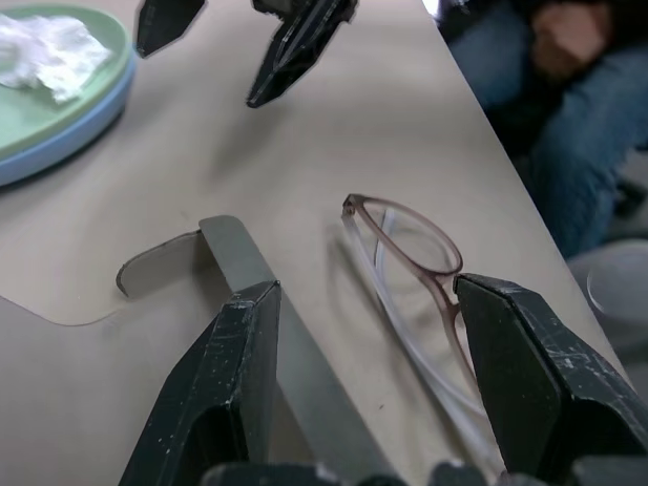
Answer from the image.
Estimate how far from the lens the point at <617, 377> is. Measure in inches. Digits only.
2.4

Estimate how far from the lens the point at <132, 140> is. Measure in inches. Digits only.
10.2

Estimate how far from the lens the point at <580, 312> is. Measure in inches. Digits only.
7.1

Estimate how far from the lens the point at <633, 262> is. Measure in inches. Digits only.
11.6

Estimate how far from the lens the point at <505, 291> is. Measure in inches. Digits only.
3.2

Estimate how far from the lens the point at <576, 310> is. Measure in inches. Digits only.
7.2

